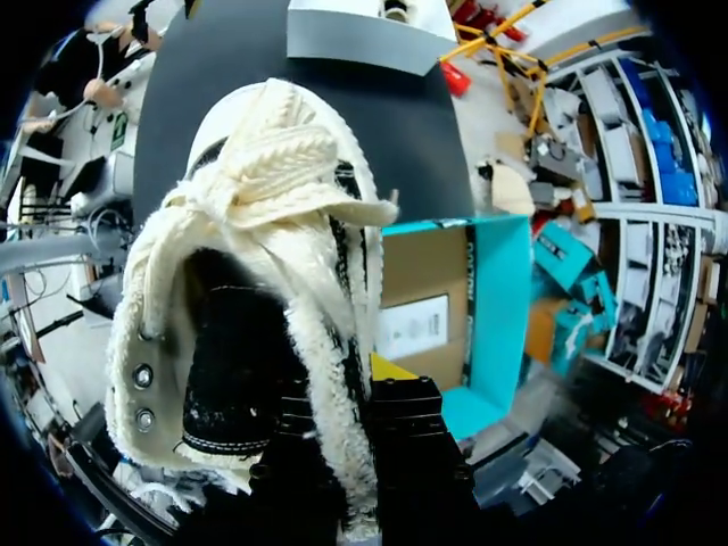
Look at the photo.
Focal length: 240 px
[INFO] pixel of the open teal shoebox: (x=502, y=307)
